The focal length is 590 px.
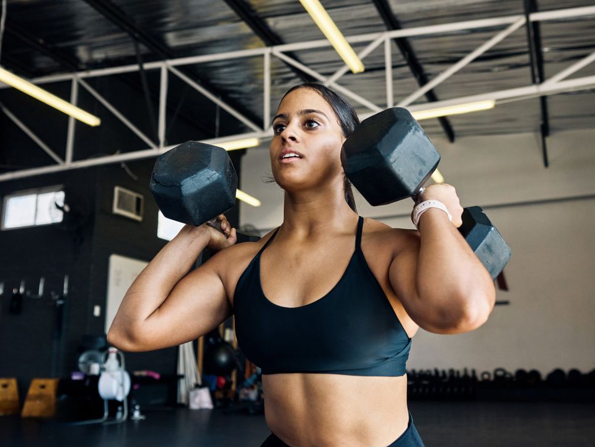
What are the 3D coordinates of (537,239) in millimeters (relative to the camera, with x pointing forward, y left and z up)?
(9110, -3757, -258)

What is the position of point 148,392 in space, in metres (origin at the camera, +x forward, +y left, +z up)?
(8.01, 1.99, -2.25)

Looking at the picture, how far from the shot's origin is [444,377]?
8.76 metres

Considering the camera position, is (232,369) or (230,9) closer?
(230,9)

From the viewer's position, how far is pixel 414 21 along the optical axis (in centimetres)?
611

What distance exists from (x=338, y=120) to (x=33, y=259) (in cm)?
760

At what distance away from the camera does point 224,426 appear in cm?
539

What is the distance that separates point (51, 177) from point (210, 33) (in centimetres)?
303

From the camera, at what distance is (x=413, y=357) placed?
9.37 meters

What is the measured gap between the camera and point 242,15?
6.13 meters

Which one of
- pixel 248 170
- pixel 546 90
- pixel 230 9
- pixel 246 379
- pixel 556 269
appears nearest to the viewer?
pixel 546 90

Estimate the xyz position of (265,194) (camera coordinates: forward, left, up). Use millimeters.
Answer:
(10579, 565, 513)

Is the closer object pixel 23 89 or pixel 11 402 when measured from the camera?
pixel 23 89

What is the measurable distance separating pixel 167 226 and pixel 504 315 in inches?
208

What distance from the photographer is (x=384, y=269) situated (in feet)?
2.67

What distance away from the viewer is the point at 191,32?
6584mm

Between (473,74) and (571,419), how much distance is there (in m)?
4.09

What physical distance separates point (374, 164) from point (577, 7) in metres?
5.96

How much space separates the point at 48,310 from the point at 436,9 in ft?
18.6

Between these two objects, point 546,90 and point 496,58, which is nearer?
point 546,90

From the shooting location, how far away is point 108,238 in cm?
768

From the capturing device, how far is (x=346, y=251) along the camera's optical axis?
0.87 m

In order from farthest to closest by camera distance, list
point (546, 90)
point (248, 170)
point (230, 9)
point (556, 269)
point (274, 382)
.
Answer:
point (248, 170)
point (556, 269)
point (230, 9)
point (546, 90)
point (274, 382)
